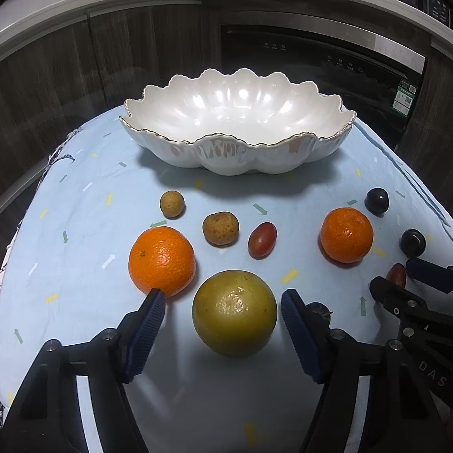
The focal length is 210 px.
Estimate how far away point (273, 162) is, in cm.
16.6
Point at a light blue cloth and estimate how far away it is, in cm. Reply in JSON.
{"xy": [195, 400], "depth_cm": 10.2}
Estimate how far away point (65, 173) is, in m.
0.239
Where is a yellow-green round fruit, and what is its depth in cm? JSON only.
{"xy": [234, 305], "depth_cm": 9.7}
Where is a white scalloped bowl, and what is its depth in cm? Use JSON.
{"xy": [242, 121], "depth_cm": 28.5}
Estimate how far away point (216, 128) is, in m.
0.275
